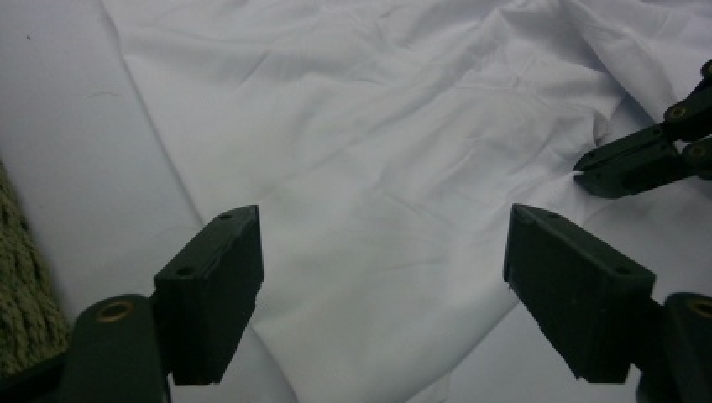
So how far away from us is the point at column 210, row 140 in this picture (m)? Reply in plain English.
The depth of the point at column 210, row 140 is 0.196 m.
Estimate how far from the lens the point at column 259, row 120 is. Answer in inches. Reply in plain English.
From the lens, the point at column 259, row 120 is about 8.1 in away.
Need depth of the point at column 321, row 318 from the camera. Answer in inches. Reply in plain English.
The distance from the camera to the point at column 321, row 318 is 6.4 in.
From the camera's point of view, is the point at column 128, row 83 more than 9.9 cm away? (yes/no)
Yes.
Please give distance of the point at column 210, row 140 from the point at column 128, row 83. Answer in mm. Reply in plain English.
Taking depth into account, the point at column 210, row 140 and the point at column 128, row 83 are 63 mm apart.
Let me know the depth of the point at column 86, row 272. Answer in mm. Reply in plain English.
The camera sees the point at column 86, row 272 at a depth of 160 mm.
